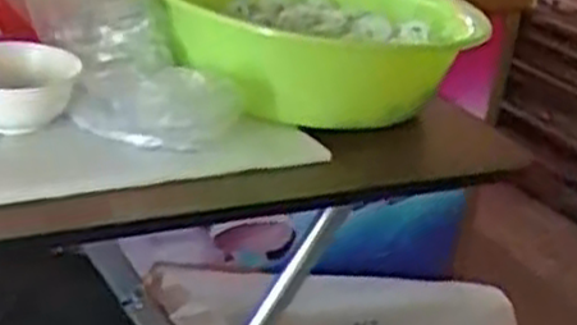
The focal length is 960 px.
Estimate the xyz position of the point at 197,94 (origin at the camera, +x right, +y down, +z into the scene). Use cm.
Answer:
(-7.4, -5.6, 79.2)

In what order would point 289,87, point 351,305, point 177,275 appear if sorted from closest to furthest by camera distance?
point 289,87 < point 177,275 < point 351,305

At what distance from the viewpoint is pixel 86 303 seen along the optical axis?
0.89 metres

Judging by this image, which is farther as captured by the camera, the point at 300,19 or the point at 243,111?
the point at 300,19

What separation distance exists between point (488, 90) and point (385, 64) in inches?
29.73

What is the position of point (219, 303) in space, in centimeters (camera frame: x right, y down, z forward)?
(-10.7, 22.0, 149.0)

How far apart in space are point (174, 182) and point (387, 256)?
3.336ft

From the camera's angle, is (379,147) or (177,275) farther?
(177,275)

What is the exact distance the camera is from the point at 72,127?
85.7 centimetres

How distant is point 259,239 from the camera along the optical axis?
150.4 centimetres

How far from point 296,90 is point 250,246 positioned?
0.67 meters

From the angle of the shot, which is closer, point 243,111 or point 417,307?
point 243,111

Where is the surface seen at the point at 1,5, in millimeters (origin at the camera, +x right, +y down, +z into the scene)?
(-282, -154, 962)

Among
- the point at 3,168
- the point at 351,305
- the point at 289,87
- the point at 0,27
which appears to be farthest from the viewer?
the point at 351,305

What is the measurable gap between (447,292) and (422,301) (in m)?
0.04

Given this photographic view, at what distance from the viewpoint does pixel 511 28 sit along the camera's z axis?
5.229ft

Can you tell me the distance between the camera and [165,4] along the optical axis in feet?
3.01

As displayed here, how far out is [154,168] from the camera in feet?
2.73

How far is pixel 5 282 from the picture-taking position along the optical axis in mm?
848

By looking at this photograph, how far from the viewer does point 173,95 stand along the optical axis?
0.79m

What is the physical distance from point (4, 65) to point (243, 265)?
2.393 ft

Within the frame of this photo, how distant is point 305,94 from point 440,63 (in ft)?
0.47

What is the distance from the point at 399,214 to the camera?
1.67m
